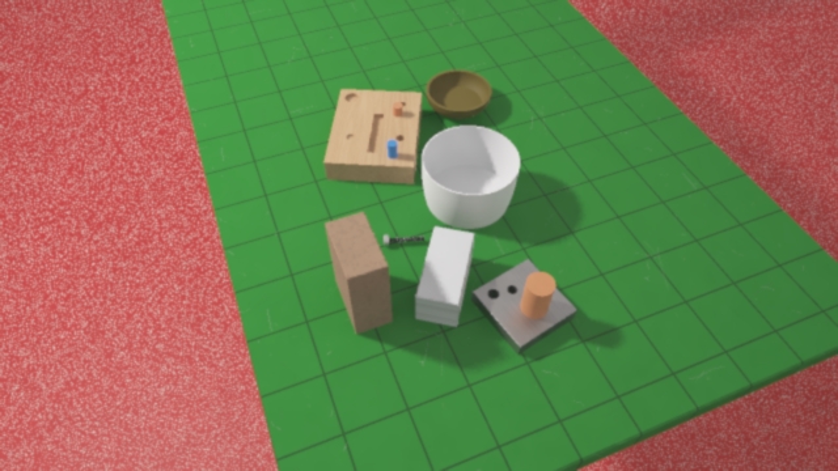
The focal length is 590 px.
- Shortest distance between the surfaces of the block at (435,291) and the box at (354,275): 0.9 inches
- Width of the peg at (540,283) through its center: 1.0 inches
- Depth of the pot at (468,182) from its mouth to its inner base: 2.2 inches
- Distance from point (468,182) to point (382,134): 4.5 inches
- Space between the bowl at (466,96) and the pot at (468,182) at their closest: 2.6 inches
